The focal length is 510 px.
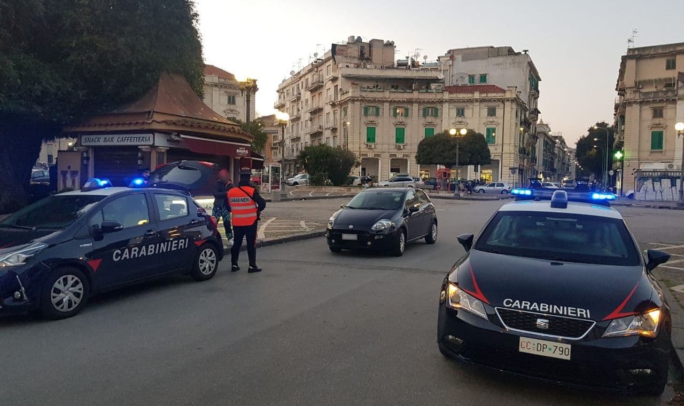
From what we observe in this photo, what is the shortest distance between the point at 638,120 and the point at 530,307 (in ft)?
192

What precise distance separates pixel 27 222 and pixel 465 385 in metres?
5.89

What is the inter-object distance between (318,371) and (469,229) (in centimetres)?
1313

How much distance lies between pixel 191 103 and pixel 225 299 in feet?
47.7

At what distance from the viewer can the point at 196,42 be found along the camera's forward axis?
20.2 meters

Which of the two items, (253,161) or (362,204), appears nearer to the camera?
(362,204)

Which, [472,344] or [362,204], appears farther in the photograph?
[362,204]

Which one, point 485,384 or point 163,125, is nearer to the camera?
point 485,384

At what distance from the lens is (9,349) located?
5.01 m

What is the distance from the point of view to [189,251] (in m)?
7.98

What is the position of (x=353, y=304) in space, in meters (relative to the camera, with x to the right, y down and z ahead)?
(0.15, 1.35, 6.85)

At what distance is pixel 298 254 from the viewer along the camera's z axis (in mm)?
11211

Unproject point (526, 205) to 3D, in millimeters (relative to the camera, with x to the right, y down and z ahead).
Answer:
(2126, 31, 5930)

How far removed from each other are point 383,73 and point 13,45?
182ft

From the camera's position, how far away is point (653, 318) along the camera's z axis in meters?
3.80

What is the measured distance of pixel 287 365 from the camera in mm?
4586

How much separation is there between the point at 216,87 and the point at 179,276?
59.4 m

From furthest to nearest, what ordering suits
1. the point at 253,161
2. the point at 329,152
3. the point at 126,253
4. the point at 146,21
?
1. the point at 329,152
2. the point at 253,161
3. the point at 146,21
4. the point at 126,253

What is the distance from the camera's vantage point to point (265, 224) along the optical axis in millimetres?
16641

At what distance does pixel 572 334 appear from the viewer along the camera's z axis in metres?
3.73

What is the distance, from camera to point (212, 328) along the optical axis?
18.8 ft

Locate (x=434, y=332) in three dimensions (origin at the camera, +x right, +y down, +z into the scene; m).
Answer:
(1.02, 1.43, 5.65)

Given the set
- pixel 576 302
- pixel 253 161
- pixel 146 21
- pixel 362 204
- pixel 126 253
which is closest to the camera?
pixel 576 302
